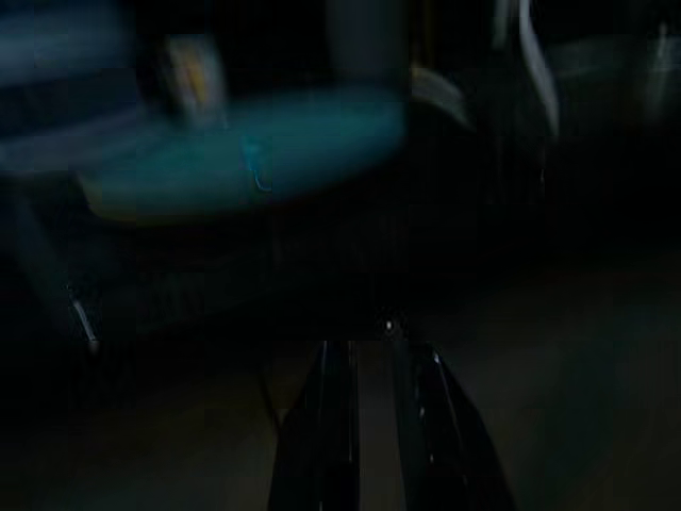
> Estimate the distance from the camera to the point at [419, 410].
I'd say 7.6 cm.
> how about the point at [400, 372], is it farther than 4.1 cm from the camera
yep
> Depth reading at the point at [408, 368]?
The camera is 8.5 cm from the point at [408, 368].
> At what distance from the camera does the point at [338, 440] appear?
Roughly 7.4 cm.
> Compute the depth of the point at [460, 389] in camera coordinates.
I'd estimate 8.4 cm.
